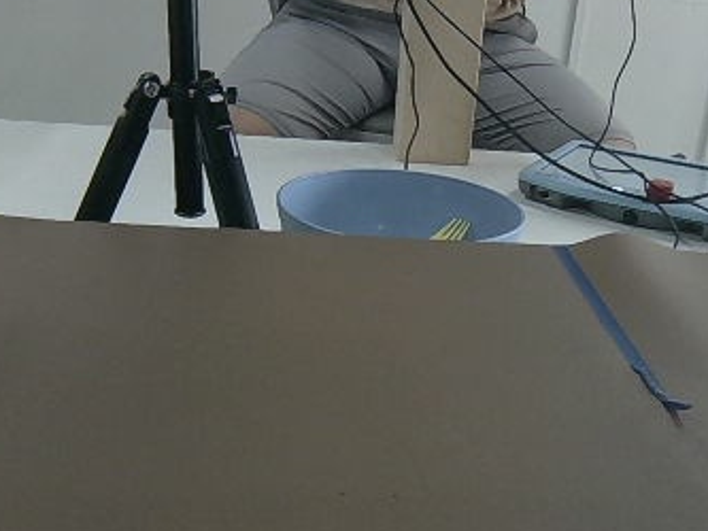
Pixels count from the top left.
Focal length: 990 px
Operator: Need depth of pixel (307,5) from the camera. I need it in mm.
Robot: 1614 mm
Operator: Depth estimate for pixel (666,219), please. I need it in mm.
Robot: 1066 mm
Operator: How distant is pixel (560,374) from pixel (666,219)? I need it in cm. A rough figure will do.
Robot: 62 cm
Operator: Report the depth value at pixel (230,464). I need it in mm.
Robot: 415 mm
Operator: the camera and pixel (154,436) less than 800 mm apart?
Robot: Yes
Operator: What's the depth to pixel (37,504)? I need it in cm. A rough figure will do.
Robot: 38 cm
